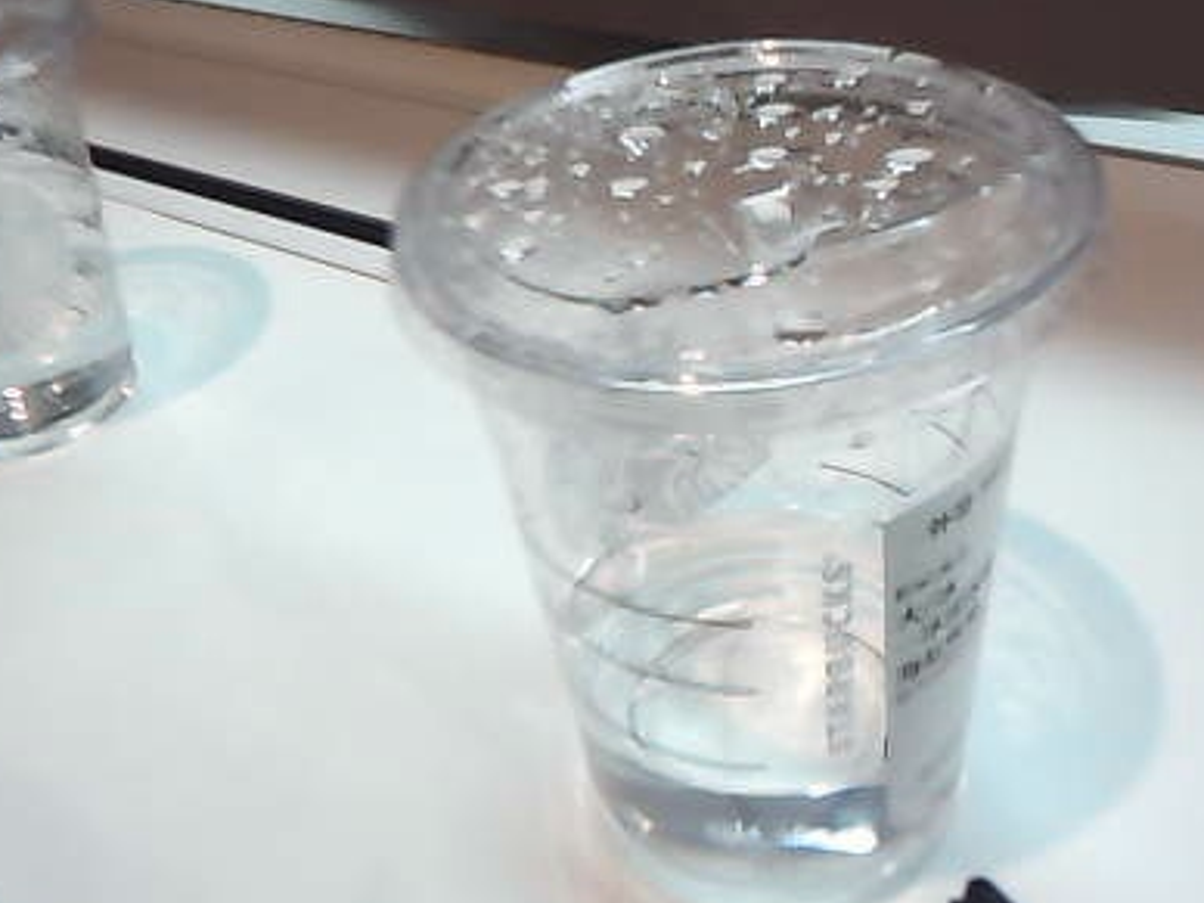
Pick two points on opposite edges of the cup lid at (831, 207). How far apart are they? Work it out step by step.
Actual size ≈ 9.3 cm
Endpoints: (394, 251), (1101, 181)
Size in the image = √((1101 - 394)² + (251 - 181)²) = 710 px
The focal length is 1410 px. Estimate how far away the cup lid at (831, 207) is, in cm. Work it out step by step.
Depth = focal length · actual size / size in the image = 1410 · 9.3 / 710 = 18.5 cm
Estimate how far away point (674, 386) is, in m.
0.162
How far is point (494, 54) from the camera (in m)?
0.574
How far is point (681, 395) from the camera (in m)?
0.162
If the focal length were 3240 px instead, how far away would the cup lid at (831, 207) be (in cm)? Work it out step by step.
Depth = focal length · actual size / size in the image = 3240 · 9.3 / 710 = 42.4 cm
